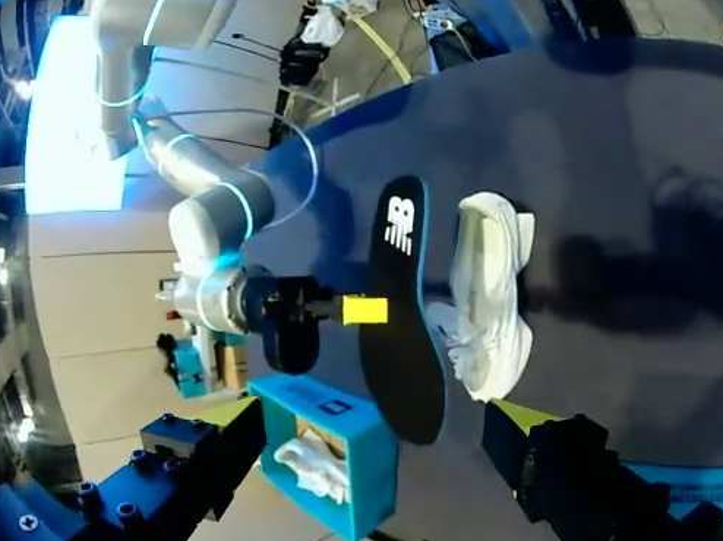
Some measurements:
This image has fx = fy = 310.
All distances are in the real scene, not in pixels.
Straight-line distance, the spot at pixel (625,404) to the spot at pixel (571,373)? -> My estimate is 10.2 cm.
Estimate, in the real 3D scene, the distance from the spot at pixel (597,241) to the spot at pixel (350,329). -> Best guess: 49.6 cm.
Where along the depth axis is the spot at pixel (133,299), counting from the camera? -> Maybe 174.2 cm.
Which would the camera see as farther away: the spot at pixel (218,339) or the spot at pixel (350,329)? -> I'd go with the spot at pixel (218,339).
